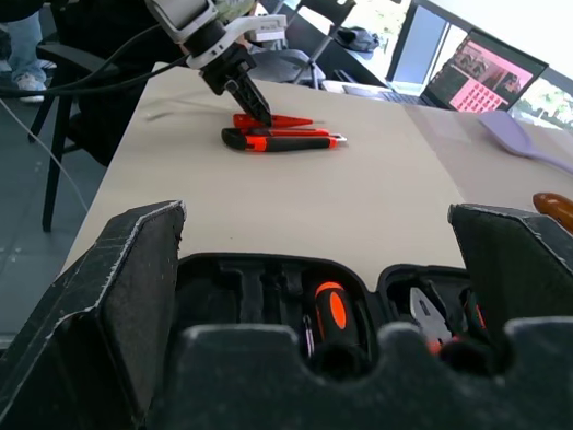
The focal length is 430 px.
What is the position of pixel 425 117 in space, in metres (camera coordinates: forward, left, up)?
(0.677, -0.221, 0.155)

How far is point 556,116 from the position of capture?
98.6cm

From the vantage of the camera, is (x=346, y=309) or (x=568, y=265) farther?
(x=346, y=309)

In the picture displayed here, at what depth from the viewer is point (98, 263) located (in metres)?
0.07

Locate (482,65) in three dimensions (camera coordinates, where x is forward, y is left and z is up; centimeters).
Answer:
(100.1, -46.4, 35.5)

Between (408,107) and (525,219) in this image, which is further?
(408,107)

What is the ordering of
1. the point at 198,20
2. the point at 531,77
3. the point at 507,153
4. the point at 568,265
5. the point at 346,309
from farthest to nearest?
1. the point at 531,77
2. the point at 507,153
3. the point at 198,20
4. the point at 346,309
5. the point at 568,265

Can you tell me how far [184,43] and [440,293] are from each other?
0.35 metres

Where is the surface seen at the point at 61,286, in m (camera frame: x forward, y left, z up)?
(0.063, 0.032, -0.010)

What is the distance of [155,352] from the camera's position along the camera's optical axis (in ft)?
0.25

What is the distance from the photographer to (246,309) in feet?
0.93

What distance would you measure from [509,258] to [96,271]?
6.9 centimetres

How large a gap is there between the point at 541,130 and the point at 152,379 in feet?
2.65

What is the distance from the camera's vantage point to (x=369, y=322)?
290mm

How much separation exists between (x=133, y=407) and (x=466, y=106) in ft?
3.58

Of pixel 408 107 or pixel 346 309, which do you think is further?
pixel 408 107

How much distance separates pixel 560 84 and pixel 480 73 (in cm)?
17.2

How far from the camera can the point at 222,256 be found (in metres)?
0.31

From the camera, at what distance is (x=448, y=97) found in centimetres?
108.2

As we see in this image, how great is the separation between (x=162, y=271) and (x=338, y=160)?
0.44m

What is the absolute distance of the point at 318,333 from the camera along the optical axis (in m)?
0.28

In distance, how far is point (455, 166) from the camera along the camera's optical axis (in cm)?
55.7

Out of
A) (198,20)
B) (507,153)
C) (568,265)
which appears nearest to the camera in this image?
(568,265)
